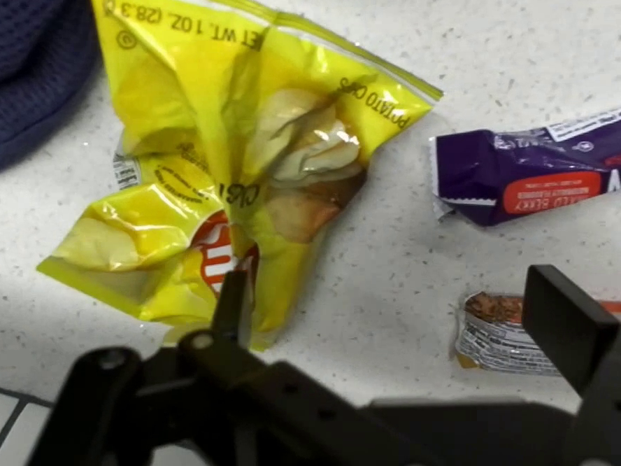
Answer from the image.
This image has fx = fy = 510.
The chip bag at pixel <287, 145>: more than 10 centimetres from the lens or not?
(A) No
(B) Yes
B

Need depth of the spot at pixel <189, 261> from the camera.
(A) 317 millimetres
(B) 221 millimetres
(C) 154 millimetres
B

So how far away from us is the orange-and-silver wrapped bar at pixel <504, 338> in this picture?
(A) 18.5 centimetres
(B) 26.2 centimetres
B

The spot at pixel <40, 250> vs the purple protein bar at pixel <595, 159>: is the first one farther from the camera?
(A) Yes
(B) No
A

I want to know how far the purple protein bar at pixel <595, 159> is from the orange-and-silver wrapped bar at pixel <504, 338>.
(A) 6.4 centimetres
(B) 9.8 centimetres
B

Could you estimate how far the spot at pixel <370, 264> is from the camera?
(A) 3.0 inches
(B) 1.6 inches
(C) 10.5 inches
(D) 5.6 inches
C

